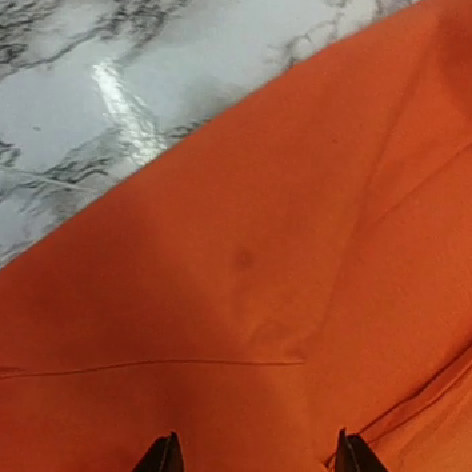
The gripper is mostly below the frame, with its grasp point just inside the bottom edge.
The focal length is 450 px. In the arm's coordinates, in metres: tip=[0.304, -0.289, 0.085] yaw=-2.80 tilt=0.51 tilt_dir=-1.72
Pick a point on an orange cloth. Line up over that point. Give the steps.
Orange cloth: pixel (382, 254)
Going straight down, the gripper lands at: (215, 377)
Offset right in the picture ~ 0.071 m
Offset up in the picture ~ 0.042 m
Picture right, in the arm's axes = (cos(yaw), sin(yaw)) = (cos(-2.80), sin(-2.80)) = (-0.942, -0.335)
Picture up, in the arm's axes = (-sin(yaw), cos(yaw)) = (0.335, -0.942)
Move = offset right * picture right + offset up * picture up = 0.071 * (-0.942, -0.335) + 0.042 * (0.335, -0.942) = (-0.053, -0.063) m
New position = tip + move = (0.304, -0.289) + (-0.053, -0.063) = (0.251, -0.352) m
Length of the move = sqrt((-0.053)**2 + (-0.063)**2) = 0.082 m
Lined up before the move (within 0.02 m)? 0.082 >= 0.02, so no
